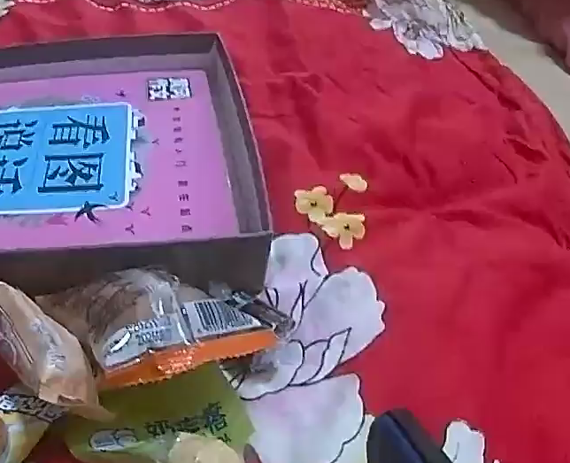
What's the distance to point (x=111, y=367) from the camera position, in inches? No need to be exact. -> 7in
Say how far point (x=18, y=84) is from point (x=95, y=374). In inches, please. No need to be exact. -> 11in
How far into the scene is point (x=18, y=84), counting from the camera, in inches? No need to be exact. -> 15in
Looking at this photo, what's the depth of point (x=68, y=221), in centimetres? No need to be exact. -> 27cm
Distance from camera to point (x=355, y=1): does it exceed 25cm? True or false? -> true
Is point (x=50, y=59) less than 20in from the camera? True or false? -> true
